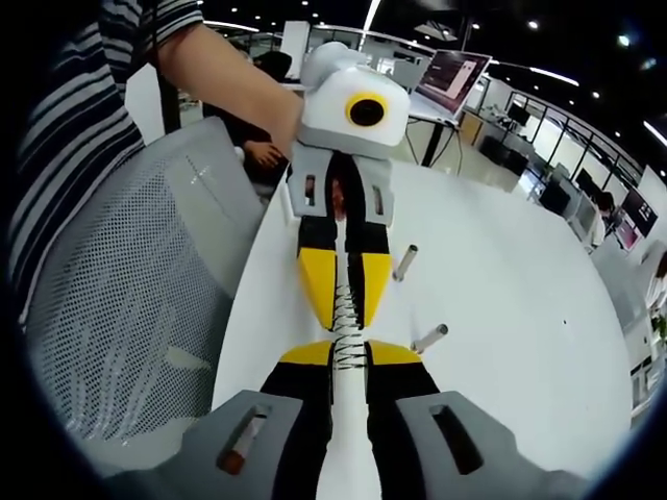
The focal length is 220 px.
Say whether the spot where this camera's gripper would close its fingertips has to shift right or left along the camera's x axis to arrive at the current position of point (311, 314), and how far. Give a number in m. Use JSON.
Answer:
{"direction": "left", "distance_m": 0.039}

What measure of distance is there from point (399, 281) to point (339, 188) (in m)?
0.157

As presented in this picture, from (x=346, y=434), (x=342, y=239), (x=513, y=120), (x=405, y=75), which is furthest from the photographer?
(x=405, y=75)

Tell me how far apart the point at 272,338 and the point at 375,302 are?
13.3cm

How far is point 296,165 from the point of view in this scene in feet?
0.473

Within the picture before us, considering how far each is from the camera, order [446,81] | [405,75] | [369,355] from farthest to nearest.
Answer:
[405,75] > [446,81] > [369,355]

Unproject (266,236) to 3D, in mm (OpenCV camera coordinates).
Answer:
(-108, -14, 300)

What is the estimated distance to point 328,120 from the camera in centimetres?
12.8

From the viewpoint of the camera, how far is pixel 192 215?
0.199m

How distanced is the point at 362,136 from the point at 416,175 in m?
0.432

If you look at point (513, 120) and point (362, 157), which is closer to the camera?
point (362, 157)

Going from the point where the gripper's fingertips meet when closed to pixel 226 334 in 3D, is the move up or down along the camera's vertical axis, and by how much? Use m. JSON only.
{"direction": "down", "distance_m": 0.030}

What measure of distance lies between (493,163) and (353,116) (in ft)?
17.032

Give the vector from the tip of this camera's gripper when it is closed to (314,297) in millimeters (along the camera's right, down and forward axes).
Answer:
(-20, -33, -4)

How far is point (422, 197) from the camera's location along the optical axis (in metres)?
0.448

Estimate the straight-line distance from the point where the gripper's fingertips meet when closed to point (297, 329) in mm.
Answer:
107

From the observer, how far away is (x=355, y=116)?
0.124m

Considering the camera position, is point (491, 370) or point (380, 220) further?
point (491, 370)

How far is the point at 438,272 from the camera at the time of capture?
0.995 feet

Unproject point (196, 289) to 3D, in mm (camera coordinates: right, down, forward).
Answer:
(-158, 46, 198)

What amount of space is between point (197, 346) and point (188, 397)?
6.0 cm

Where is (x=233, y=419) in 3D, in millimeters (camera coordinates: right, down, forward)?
(-31, 49, 42)

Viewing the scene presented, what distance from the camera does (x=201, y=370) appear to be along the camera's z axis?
17.2 centimetres

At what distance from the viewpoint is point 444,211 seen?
42.3cm

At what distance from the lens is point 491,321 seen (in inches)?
9.99

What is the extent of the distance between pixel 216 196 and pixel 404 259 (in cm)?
24.5
